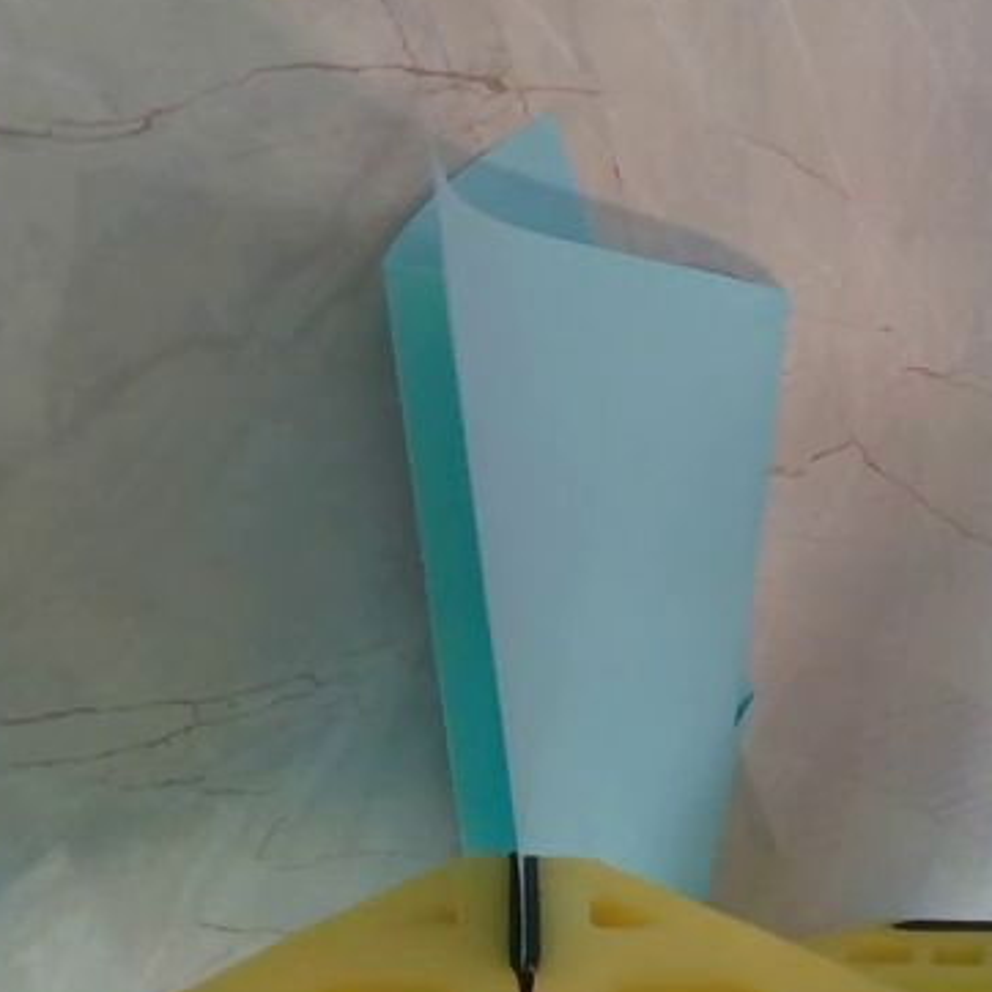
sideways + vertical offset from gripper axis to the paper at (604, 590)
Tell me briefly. Go 1.0 cm right and 0.7 cm up.
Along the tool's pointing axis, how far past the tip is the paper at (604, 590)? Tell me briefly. That'd be 4.4 cm.
